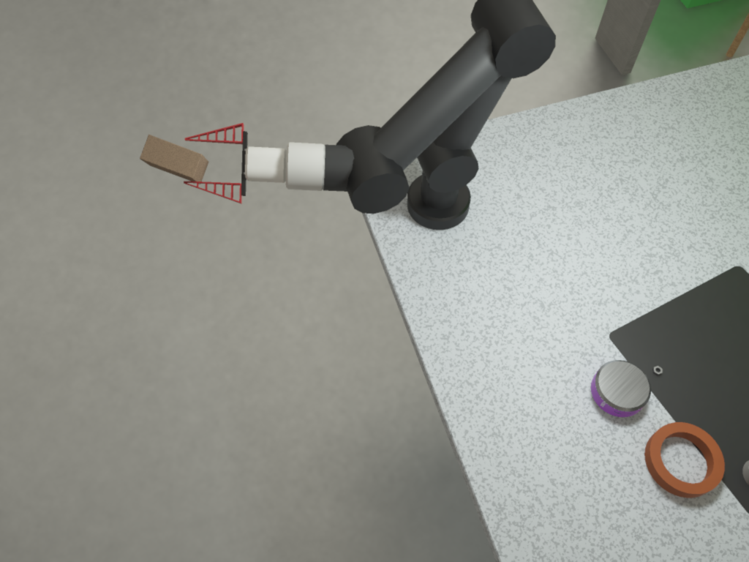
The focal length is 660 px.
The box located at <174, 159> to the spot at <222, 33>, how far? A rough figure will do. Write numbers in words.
Two hundred five centimetres.
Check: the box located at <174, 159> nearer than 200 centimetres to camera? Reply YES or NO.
YES.
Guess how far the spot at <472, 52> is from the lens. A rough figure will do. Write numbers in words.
Ninety-two centimetres.
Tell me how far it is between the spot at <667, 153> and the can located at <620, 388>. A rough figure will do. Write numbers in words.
Fifty-five centimetres.
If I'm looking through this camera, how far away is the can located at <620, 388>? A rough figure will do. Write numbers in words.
One hundred two centimetres.
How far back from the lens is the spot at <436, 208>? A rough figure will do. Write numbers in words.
One hundred twenty centimetres.
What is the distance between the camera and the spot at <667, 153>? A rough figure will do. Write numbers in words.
One hundred thirty-one centimetres.
